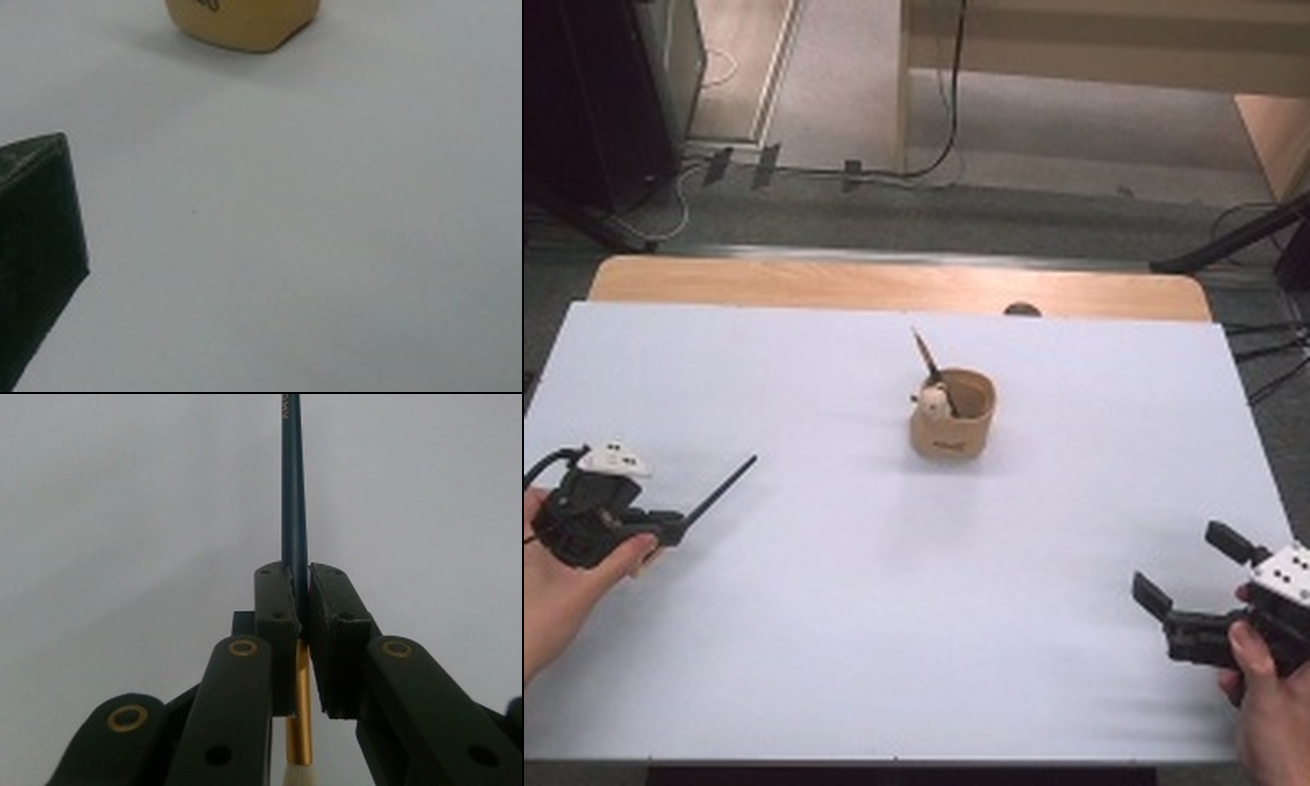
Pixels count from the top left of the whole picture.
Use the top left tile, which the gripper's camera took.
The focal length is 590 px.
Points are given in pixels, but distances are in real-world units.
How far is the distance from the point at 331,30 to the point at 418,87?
0.073 m

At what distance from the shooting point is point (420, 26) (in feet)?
0.992

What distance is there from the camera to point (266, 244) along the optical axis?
0.685ft

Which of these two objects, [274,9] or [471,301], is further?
[274,9]

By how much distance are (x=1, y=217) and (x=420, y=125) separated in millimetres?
196

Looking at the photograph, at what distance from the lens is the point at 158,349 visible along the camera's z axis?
18.6cm

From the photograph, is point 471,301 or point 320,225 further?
point 320,225

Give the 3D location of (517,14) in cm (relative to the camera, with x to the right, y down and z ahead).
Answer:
(13.7, -9.7, 29.5)

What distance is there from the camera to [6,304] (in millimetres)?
76

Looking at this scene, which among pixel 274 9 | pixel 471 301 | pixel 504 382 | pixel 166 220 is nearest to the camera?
pixel 504 382

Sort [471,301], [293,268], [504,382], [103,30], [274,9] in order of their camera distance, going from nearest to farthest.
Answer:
[504,382] < [471,301] < [293,268] < [274,9] < [103,30]

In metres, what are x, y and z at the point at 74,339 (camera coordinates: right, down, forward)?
(-0.057, 0.045, 0.195)

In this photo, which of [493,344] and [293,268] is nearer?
[493,344]

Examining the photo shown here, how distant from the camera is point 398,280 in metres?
0.186

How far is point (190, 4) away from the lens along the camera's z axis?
302 mm

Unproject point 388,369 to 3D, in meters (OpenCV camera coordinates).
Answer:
(0.036, 0.049, 0.165)

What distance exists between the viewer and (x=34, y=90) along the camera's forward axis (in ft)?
1.039

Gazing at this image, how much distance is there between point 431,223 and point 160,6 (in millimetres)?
244

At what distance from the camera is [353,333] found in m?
0.175

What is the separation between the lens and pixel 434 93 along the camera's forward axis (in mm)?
256

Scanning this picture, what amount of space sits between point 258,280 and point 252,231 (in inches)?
0.88

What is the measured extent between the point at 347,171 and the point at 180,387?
10.1 cm

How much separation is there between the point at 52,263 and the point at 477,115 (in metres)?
0.200
